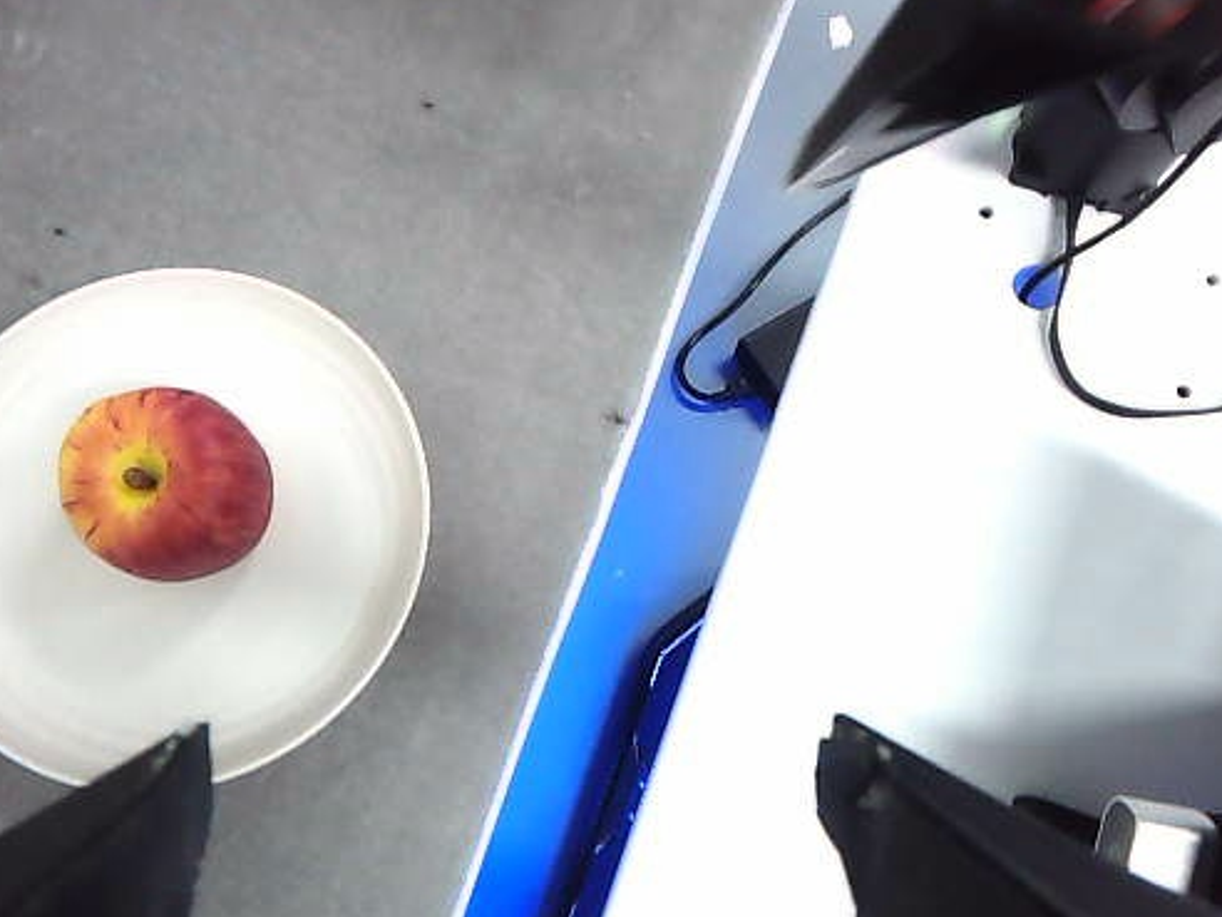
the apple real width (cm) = 7.2
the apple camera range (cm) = 38.3
